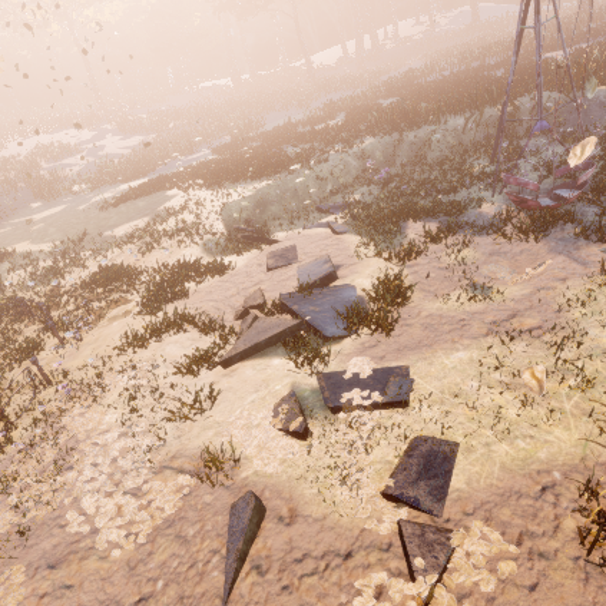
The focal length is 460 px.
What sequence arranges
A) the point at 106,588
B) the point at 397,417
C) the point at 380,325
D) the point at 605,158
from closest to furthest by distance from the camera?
1. the point at 106,588
2. the point at 397,417
3. the point at 380,325
4. the point at 605,158

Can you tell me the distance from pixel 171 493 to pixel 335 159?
1658 cm

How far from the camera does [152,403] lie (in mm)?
8827

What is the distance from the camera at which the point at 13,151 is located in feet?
161

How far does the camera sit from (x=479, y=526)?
16.4 feet

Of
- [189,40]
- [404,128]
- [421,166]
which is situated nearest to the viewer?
[421,166]

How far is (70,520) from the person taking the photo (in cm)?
653

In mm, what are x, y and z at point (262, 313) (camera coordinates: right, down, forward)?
(-934, 250, 10861)

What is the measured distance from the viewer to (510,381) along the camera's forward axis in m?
6.87

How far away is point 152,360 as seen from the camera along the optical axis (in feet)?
33.1

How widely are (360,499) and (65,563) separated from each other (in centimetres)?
394

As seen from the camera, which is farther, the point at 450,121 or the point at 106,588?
the point at 450,121

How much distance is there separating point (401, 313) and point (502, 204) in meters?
6.11

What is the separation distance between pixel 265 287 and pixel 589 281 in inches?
302

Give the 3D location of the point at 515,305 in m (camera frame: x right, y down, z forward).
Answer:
(4.04, 0.06, 8.59)

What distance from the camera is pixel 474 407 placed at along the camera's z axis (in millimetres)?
6622

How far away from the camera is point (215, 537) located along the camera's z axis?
5.92 meters

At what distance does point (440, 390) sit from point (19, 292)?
1639cm

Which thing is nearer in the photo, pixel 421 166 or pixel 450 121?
pixel 421 166

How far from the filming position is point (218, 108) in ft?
177

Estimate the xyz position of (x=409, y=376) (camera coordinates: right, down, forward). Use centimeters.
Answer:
(179, 124, 761)

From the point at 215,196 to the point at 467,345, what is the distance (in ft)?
46.2

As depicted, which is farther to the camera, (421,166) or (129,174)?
(129,174)
